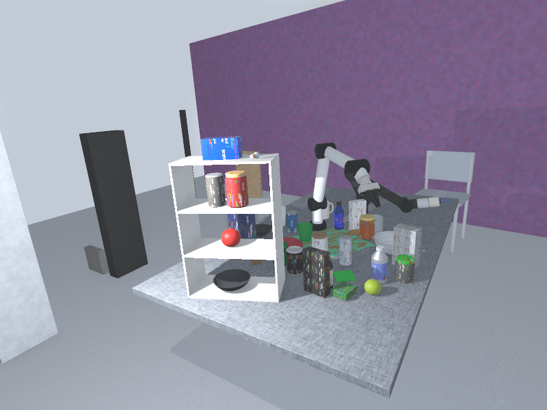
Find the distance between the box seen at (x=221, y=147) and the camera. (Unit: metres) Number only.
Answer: 1.18
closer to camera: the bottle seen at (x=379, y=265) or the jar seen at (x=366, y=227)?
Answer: bottle
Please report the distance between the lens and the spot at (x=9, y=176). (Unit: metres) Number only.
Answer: 1.86
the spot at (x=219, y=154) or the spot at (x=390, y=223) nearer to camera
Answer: spot at (x=219, y=154)
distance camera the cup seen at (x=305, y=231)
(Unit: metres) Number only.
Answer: 1.76
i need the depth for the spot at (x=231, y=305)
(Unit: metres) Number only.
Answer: 1.26
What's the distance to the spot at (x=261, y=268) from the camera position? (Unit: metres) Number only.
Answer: 1.54
